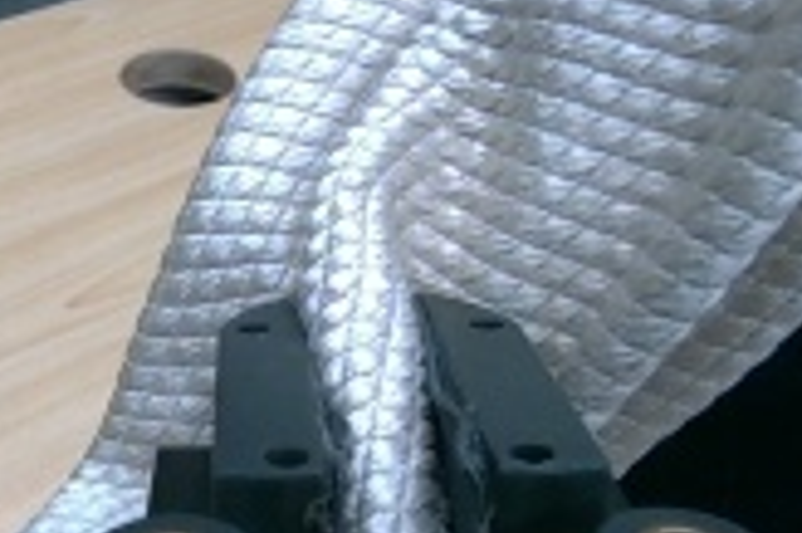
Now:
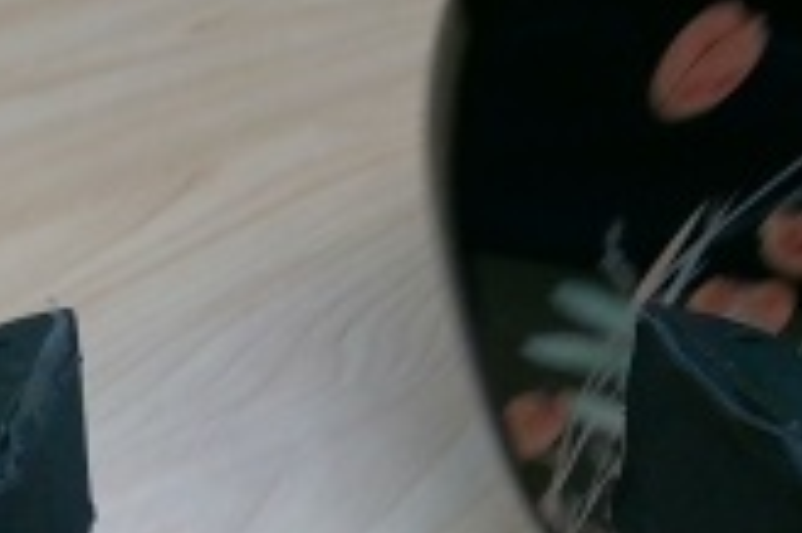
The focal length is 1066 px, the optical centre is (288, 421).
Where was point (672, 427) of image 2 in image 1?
on the gripper
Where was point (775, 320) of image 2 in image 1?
out of view
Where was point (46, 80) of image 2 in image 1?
out of view
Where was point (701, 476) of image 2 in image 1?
on the gripper
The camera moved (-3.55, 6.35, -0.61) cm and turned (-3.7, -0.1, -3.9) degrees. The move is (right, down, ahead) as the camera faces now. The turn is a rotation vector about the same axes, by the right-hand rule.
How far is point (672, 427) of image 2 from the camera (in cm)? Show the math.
Same point in image 1: it moves with the camera, so can't triangulate
Depth by eye ≈ 10.0 cm
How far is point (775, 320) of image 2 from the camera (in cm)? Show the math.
Same point in image 1: out of view, so can't triangulate
Depth by eye ≈ 18.3 cm
